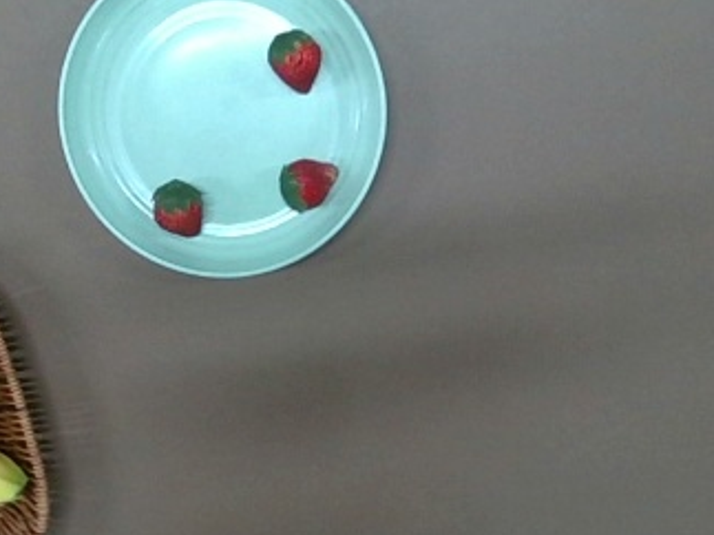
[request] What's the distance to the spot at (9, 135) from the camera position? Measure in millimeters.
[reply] 533 millimeters
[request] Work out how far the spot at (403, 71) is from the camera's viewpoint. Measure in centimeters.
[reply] 52.6 centimeters
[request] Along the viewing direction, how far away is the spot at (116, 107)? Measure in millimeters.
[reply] 519 millimeters
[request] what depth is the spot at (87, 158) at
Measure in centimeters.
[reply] 51.6 centimeters
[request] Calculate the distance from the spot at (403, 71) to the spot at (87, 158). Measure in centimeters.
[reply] 20.1 centimeters
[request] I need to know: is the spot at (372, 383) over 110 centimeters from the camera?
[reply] nope
